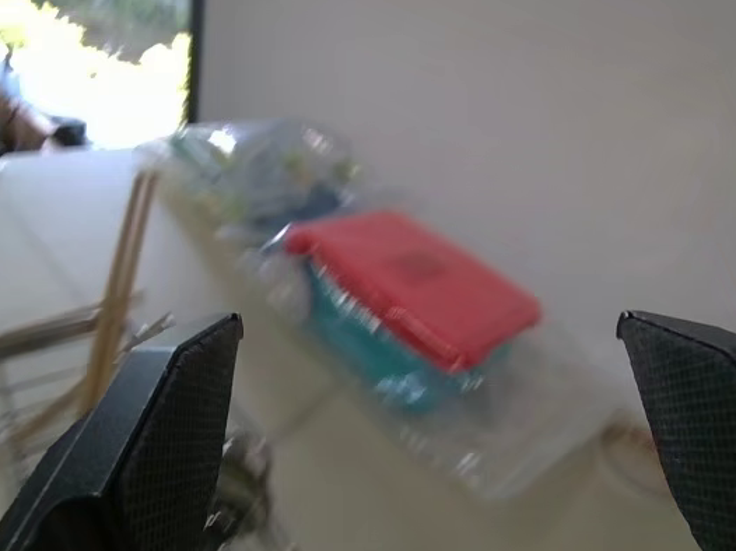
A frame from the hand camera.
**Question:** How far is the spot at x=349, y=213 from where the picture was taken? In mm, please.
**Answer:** 667 mm.

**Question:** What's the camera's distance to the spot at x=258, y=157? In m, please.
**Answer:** 0.70 m.

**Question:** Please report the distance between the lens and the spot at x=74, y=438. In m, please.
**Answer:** 0.06 m.

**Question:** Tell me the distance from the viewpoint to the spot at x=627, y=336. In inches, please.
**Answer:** 4 in.

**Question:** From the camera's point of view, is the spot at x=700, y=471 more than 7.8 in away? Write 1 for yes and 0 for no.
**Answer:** 0

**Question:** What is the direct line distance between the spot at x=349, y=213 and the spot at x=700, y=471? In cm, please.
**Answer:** 60 cm.

